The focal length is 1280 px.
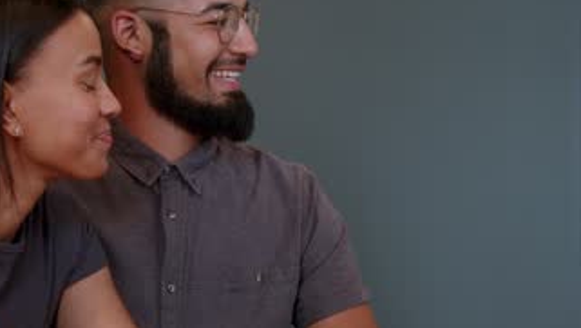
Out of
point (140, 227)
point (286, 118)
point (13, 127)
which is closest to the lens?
point (13, 127)

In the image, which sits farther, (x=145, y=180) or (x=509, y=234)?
(x=509, y=234)

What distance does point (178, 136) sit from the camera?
7.77 feet

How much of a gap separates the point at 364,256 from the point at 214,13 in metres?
1.33

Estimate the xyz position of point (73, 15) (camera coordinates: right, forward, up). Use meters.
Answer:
(-0.31, 1.86, 0.21)

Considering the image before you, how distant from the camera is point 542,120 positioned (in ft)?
13.0

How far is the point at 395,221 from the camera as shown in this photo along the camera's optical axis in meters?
3.66

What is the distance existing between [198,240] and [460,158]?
1696 millimetres

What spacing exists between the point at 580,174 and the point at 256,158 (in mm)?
1873

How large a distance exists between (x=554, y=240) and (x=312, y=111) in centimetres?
94

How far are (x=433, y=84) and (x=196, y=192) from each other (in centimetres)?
163

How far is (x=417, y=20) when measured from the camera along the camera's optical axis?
3.78 metres

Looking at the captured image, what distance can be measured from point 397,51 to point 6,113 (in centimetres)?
208

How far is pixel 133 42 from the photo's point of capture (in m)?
2.46

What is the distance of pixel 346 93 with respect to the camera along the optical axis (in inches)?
143

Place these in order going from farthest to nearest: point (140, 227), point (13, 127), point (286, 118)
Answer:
point (286, 118) > point (140, 227) > point (13, 127)

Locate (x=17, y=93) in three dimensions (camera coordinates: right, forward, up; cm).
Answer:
(-38, 180, 10)

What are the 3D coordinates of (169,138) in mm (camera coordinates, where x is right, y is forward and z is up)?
(-222, 2364, 46)

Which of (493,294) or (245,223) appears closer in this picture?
(245,223)

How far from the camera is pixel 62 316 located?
6.06 ft

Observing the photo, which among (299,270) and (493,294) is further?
(493,294)

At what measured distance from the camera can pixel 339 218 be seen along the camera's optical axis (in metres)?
2.42

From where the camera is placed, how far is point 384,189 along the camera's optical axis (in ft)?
12.0
